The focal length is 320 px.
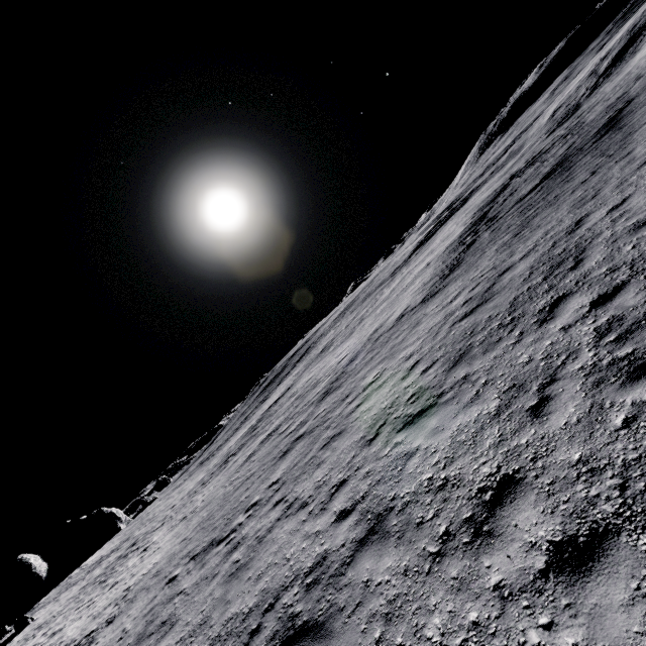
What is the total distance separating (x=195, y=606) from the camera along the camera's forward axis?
8094 millimetres

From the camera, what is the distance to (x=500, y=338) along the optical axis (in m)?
6.80

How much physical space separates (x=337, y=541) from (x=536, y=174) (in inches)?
795

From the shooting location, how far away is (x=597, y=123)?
1532 centimetres

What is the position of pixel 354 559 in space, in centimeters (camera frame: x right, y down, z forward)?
(48, 355, 484)

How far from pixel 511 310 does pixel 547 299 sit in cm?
92

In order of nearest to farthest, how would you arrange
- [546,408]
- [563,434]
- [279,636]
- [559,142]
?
[563,434] < [546,408] < [279,636] < [559,142]

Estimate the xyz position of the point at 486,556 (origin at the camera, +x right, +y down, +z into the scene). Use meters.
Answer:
(1.68, 2.40, 3.32)

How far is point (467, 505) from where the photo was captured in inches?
158

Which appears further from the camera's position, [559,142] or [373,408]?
[559,142]

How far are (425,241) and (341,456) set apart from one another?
37985 millimetres

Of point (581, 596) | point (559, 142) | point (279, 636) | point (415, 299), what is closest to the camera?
point (581, 596)

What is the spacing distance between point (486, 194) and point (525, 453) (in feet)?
93.6

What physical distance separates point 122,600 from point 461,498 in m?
18.1

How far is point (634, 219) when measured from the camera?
6426 mm

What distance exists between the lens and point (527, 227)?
11.8 m

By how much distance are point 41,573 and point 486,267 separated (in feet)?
223

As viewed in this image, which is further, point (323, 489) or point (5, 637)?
point (5, 637)

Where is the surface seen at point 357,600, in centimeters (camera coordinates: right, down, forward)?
(45, 359, 418)

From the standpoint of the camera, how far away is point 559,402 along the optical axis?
4.18 m

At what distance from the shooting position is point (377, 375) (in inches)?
466

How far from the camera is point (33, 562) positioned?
151 ft

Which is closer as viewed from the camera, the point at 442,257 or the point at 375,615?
the point at 375,615
